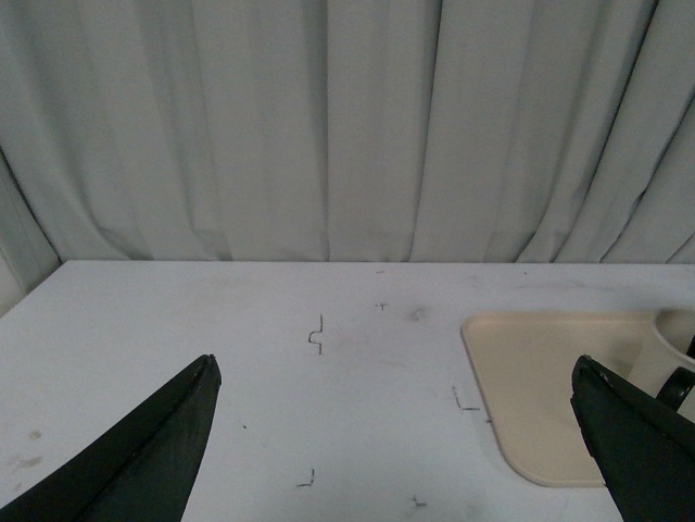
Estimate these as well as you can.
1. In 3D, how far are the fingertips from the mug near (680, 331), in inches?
Roughly 17.0 in.
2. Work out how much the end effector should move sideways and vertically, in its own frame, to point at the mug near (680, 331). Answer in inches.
Right 12.1 in / down 7.3 in.
